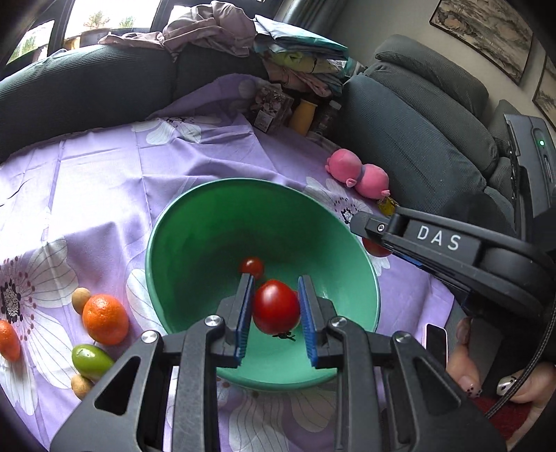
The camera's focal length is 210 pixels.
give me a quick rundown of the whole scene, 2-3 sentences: A black gripper is working over a green bowl on a purple floral cloth, with red tomato-like items in view. Orange, green and brown fruit-like or nut-like items sit on the cloth to the left. Dark sofas, a pink dumbbell-shaped object and some piled-up fabric are behind, and part of a person's hand shows at the right.
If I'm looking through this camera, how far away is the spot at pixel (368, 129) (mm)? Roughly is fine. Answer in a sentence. The scene depth at the spot at pixel (368, 129) is 604mm.
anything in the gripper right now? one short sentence A red tomato is between the gripper's jaws.
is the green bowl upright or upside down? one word Upright
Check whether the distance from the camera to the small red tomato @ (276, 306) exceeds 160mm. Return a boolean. False
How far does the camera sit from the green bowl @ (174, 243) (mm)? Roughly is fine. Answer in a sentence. The green bowl @ (174, 243) appears at a camera distance of 180mm.
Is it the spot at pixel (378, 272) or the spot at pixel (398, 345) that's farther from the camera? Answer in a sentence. Between the spot at pixel (378, 272) and the spot at pixel (398, 345), the one lying at greater depth is the spot at pixel (378, 272).
